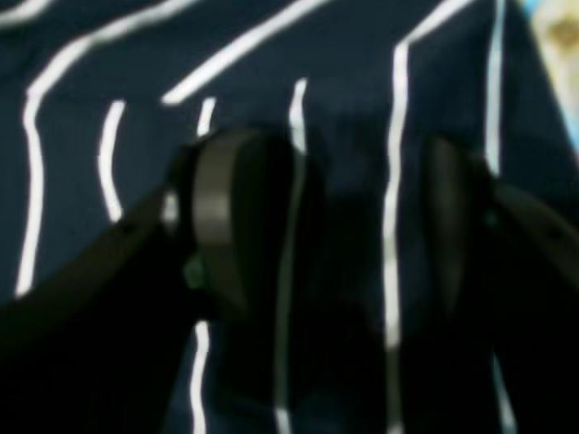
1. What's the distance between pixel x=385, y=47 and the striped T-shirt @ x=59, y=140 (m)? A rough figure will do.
roughly 0.09m
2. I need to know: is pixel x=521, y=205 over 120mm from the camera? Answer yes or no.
no
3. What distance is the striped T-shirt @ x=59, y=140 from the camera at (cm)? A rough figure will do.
roughly 12cm
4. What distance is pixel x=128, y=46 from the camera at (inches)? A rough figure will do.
roughly 5in
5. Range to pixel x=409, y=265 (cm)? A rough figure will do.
roughly 10cm
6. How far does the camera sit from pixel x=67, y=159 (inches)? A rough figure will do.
roughly 5in
